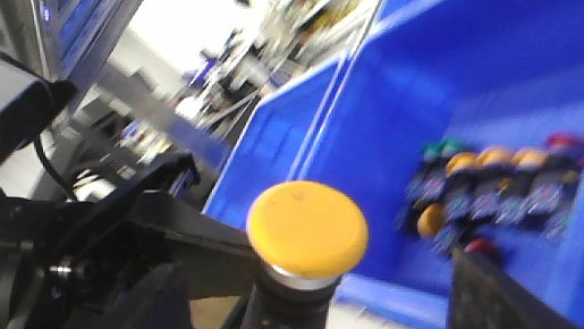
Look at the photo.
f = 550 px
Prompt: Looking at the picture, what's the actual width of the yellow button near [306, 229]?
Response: The physical width of the yellow button near [306, 229] comes out to 3.6 cm.

